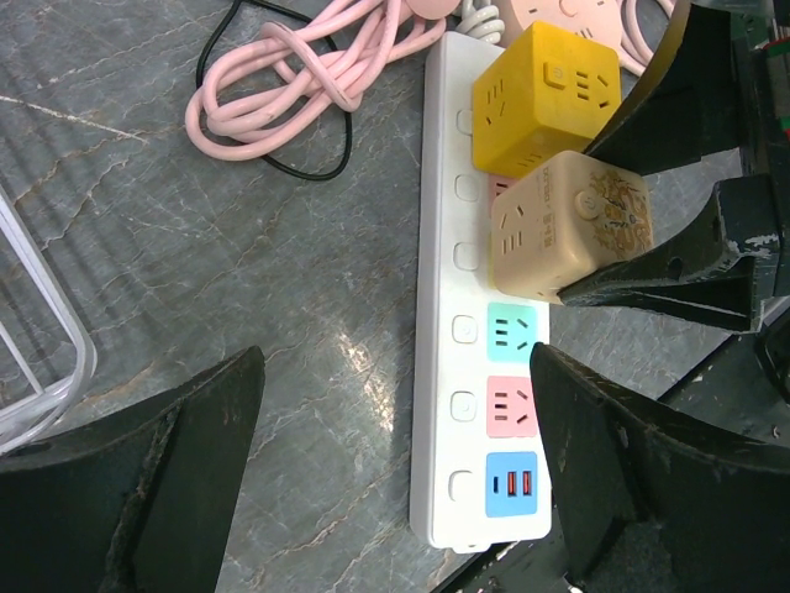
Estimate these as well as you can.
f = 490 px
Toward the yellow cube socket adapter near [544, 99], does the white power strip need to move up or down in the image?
up
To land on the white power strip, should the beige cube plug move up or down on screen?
down
